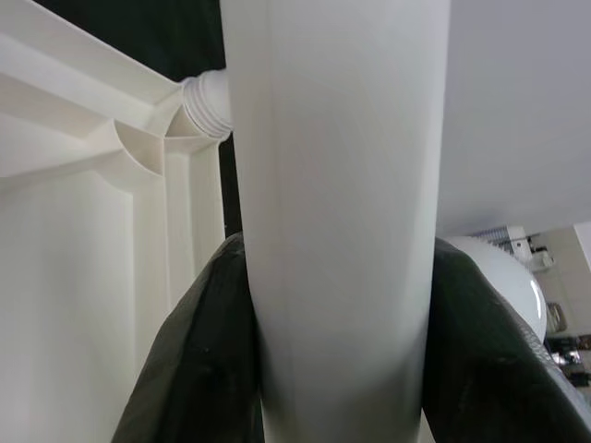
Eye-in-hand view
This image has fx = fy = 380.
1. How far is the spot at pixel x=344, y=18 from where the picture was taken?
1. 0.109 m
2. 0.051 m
2
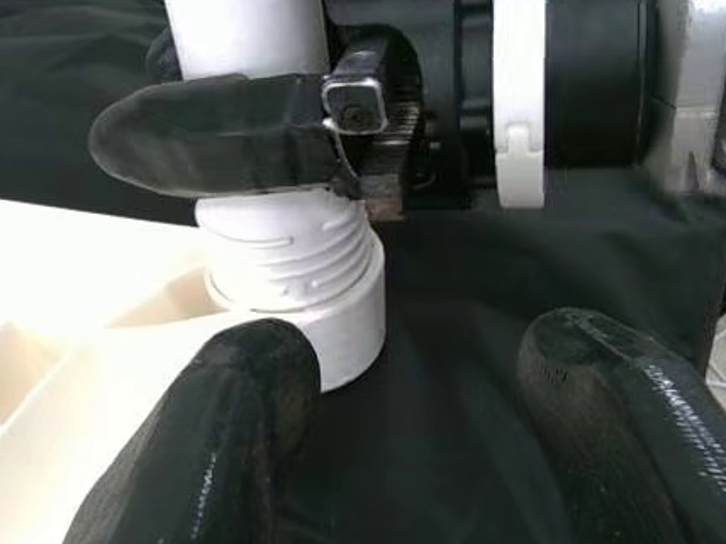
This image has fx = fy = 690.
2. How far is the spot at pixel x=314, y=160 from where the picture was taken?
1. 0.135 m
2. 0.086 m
1
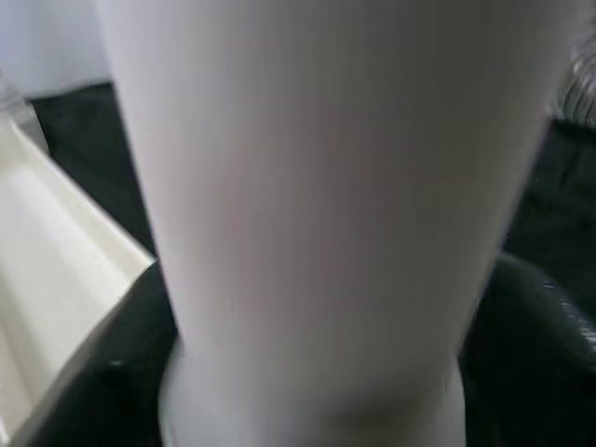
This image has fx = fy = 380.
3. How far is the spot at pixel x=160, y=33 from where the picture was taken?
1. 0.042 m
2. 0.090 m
1
